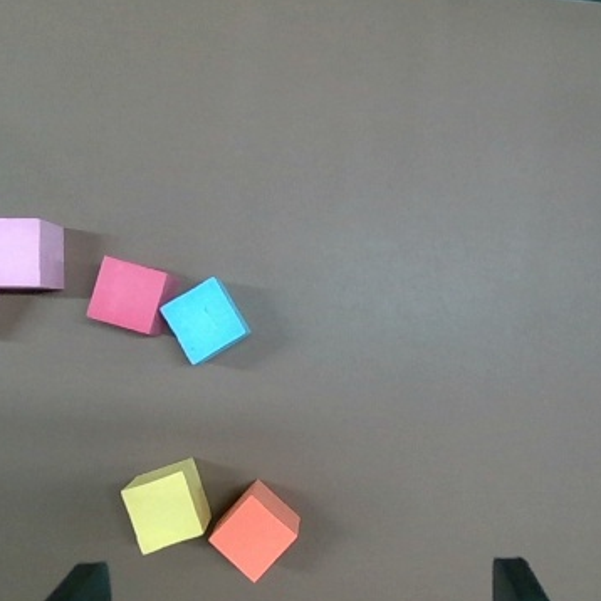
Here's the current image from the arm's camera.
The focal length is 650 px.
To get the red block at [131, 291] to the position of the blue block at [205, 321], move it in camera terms 6.7 centimetres right, 2.8 centimetres down and 0.5 centimetres forward.
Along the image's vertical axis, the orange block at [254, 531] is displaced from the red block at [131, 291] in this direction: down.
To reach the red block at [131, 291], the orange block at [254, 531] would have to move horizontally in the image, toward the left.
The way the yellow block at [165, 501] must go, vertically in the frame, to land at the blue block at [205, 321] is up.
